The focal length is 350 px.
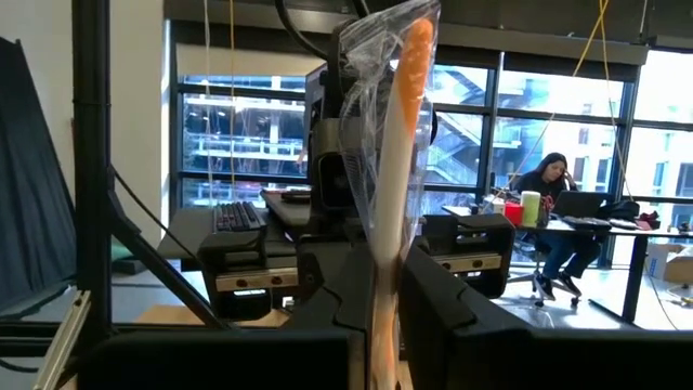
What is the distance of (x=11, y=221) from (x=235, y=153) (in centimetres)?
169.6

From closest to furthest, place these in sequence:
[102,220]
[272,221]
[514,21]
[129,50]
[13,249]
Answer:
[102,220] → [272,221] → [13,249] → [129,50] → [514,21]

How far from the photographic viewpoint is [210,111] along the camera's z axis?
336.9 centimetres

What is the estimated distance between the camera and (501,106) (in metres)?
3.60

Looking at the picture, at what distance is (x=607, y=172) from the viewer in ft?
12.02

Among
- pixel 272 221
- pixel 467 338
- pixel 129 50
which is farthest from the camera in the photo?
pixel 129 50

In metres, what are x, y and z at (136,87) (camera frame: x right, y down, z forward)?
(-1.848, -0.915, 2.970)

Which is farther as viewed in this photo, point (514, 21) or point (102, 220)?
point (514, 21)

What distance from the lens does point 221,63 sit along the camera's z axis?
330.3 centimetres

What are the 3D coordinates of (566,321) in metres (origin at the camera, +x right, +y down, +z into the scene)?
(1.637, 0.973, 2.673)

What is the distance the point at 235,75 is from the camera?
3.33 metres

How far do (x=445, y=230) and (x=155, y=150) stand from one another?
3.40 metres

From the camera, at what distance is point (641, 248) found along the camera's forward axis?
8.646 ft

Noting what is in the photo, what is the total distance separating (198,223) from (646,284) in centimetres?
399.6

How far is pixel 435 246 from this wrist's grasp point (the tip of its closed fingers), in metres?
0.11

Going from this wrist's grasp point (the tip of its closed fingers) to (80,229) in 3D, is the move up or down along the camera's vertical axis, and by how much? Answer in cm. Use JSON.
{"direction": "down", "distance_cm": 3.3}

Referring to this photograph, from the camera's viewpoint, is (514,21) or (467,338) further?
(514,21)

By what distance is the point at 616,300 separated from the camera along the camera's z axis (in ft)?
9.89

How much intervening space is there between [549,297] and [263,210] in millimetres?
2791

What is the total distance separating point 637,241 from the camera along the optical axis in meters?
2.65

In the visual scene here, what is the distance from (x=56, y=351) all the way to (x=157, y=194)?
298.0 cm

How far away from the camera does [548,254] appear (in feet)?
9.56

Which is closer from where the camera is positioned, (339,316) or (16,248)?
(339,316)

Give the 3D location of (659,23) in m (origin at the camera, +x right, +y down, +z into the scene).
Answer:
(3.005, -1.680, 3.420)

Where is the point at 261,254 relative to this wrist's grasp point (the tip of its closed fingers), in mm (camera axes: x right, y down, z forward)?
(-65, 17, 98)

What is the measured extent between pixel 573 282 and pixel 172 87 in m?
4.13

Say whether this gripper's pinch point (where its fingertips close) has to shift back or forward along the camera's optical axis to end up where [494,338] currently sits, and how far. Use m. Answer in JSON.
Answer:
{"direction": "back", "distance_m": 0.065}
